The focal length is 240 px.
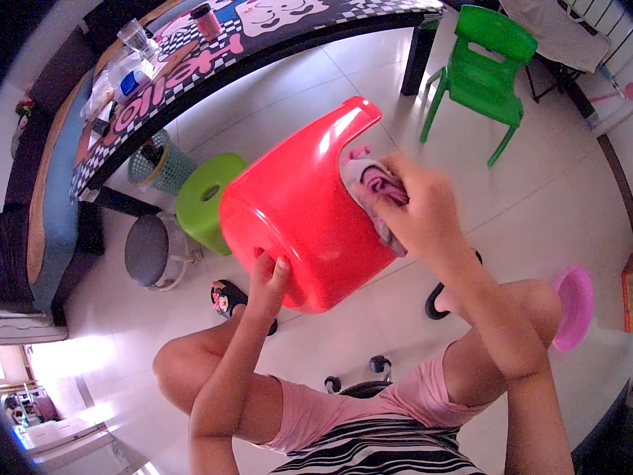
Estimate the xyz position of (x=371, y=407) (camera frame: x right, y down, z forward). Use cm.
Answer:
(10.4, 34.5, 39.6)

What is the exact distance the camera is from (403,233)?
219mm

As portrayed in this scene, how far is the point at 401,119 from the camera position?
78.0cm

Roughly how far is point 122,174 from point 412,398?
109.4 centimetres

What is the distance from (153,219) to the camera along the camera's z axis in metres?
0.696

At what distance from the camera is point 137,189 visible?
2.212 ft

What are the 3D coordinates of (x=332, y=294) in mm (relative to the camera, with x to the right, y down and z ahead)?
(21, 74, 311)

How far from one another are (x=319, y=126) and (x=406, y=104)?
2.190 feet

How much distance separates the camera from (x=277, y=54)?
43.7 cm

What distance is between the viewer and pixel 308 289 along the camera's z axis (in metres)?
0.302

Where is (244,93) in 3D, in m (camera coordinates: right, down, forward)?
(-0.311, -0.603, 0.864)

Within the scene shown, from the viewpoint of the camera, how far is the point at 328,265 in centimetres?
29.8

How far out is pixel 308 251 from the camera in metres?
0.292

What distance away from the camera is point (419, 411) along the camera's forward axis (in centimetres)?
33.8
